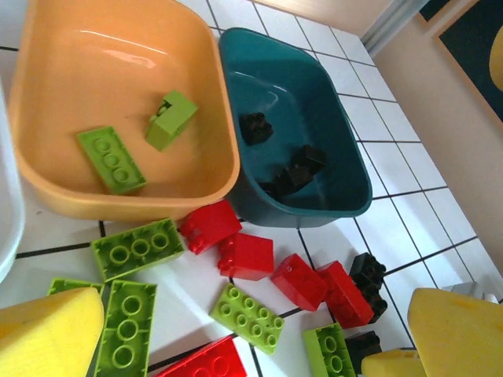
**Question:** To lose sight of the orange container near column 100, row 62 as quickly as possible by panning, which way should the camera go, right or left?
**Answer:** right

**Question:** If this photo were flipped horizontally, which side would the orange container near column 100, row 62 be on, left or right?
**Answer:** right

